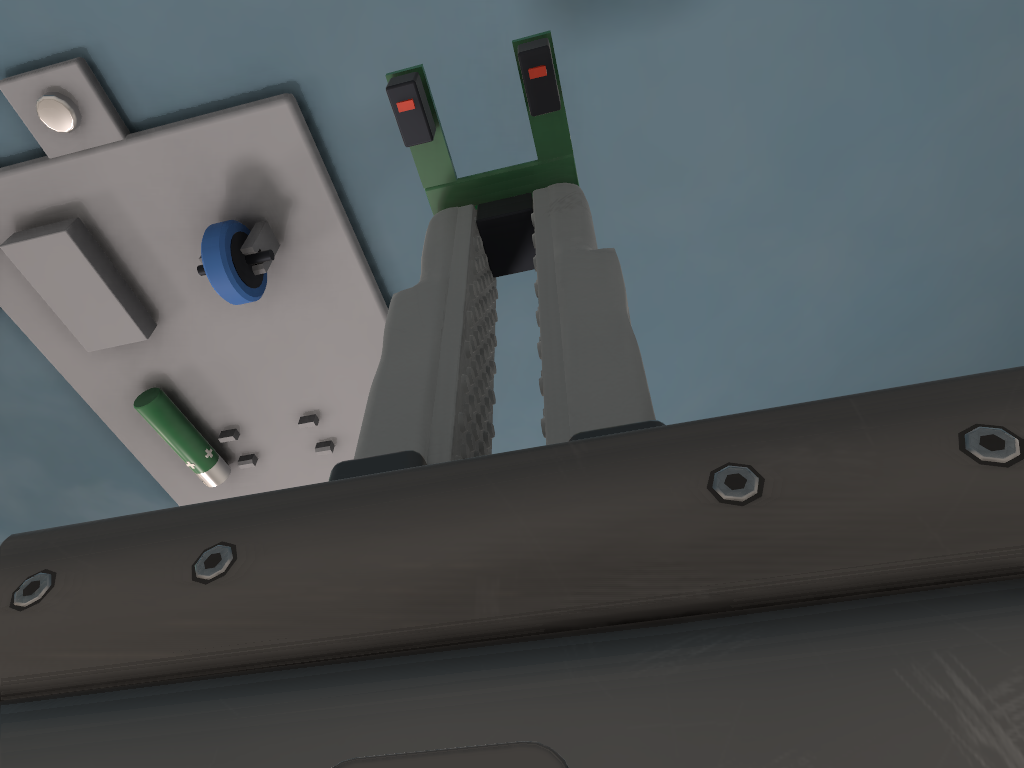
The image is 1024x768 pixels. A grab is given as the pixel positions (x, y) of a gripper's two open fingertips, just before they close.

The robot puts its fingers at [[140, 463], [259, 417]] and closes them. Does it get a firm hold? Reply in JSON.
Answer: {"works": true}

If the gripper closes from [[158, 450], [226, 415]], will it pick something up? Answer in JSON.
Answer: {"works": true}

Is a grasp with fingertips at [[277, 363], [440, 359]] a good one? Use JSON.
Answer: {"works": false, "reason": "misses"}

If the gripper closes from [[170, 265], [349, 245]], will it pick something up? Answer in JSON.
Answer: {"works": true}

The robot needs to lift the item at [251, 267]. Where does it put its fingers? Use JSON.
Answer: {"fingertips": [[191, 250], [316, 236]]}

